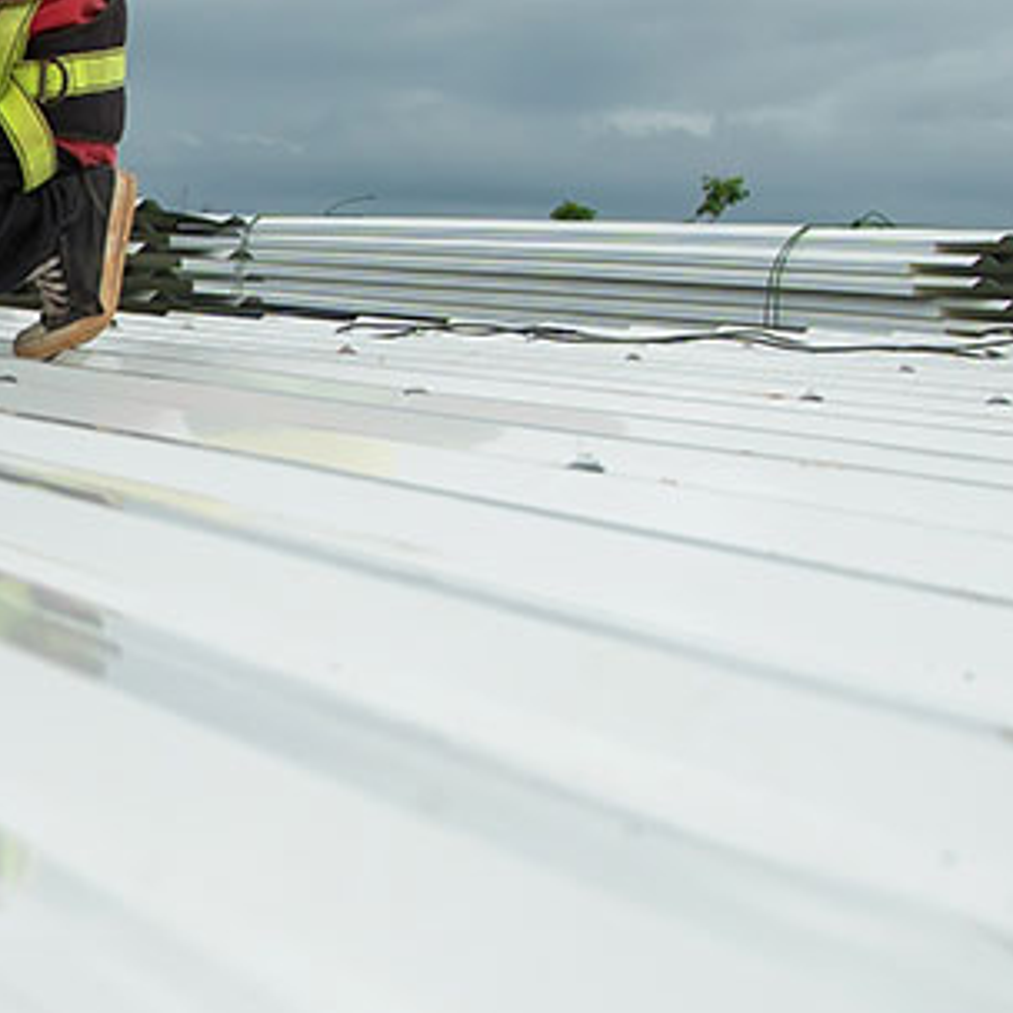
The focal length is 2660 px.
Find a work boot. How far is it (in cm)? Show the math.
Location: (84, 264)
Edges: (48, 354), (121, 168)
Size in the image = √((121 - 48)² + (354 - 168)²) = 200 px
Physical size ≈ 24.9 cm
Depth = focal length × physical size / size in the image = 2660 × 24.9 / 200 = 331.2 cm
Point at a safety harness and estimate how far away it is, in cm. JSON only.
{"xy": [11, 14], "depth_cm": 316.2}
